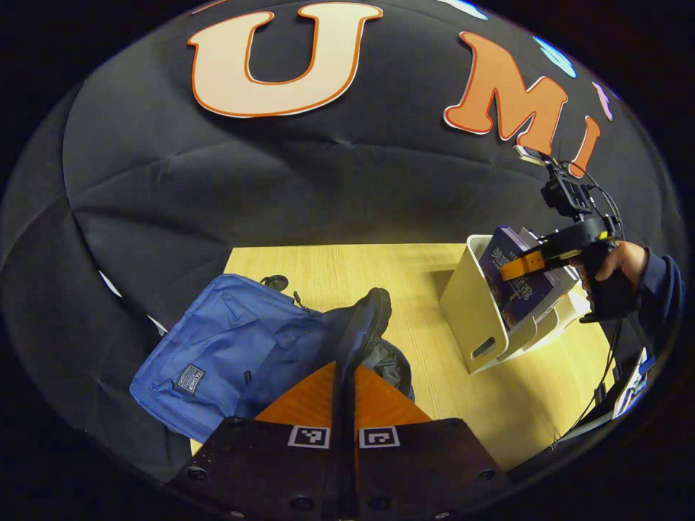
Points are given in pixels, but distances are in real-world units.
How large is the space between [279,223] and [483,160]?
0.510m

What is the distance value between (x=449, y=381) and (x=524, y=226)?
0.651 meters

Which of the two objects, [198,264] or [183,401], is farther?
[198,264]

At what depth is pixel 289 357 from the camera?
306mm

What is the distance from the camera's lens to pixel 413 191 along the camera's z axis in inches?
19.08

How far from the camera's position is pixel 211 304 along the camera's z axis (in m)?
0.332

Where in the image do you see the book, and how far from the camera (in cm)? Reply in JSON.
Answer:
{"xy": [517, 282], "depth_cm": 30.0}

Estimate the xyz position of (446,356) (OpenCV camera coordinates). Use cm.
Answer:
(20.1, 21.6, 40.0)

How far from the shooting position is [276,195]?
1.507 feet

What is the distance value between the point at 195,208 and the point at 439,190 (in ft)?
1.819

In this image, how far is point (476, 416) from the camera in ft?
0.946

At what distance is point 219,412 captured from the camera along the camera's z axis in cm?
20.4

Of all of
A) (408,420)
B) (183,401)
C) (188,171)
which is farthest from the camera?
(188,171)

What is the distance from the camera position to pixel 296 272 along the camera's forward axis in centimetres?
55.6

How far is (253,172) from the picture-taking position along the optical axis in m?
0.395

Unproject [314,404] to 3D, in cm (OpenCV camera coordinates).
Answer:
(-1.4, 7.3, 8.4)

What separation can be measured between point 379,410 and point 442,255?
615 millimetres

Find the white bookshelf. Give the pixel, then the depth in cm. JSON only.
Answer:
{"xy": [473, 318], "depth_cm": 37.7}

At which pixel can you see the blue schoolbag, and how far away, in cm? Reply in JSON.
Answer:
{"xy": [223, 346], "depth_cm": 28.3}

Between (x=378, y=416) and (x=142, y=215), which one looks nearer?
(x=378, y=416)
